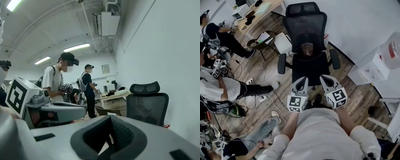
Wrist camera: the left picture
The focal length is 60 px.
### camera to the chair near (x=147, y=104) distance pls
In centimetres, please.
56.8 centimetres

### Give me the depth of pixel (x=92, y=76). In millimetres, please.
3916 millimetres

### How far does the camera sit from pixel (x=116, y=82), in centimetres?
372.5 centimetres

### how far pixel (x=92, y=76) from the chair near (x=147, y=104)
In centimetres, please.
352.3 centimetres

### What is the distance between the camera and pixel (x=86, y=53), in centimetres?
385.0 centimetres

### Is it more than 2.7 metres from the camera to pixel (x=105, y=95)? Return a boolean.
False

